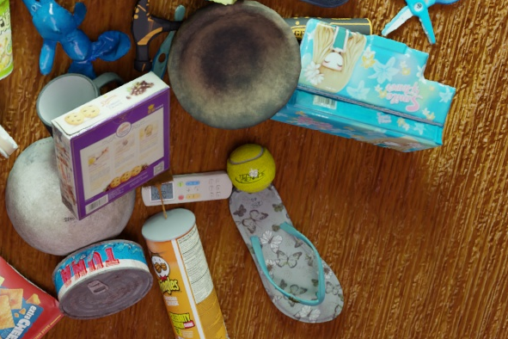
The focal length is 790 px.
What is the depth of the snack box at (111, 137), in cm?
95.9
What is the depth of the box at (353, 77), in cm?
102.7
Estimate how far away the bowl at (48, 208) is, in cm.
104.3
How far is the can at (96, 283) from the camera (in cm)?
106.4
